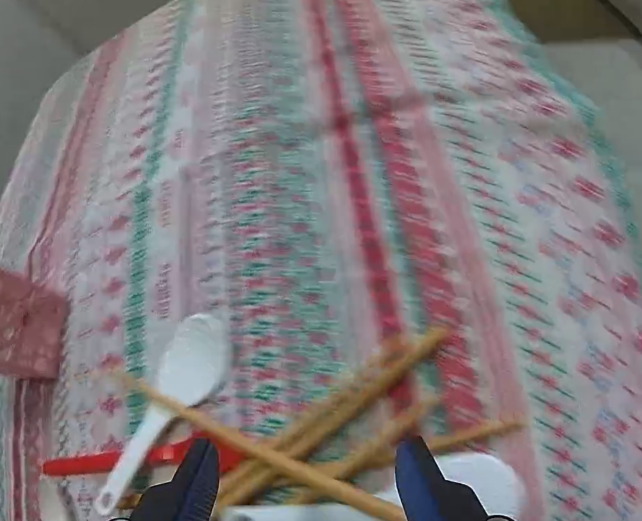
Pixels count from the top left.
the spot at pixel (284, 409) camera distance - 20.8 cm
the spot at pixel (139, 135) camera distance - 38.6 cm
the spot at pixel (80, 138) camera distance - 44.5 cm
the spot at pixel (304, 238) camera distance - 24.9 cm
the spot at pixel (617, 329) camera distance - 16.6 cm
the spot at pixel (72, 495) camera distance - 22.9 cm
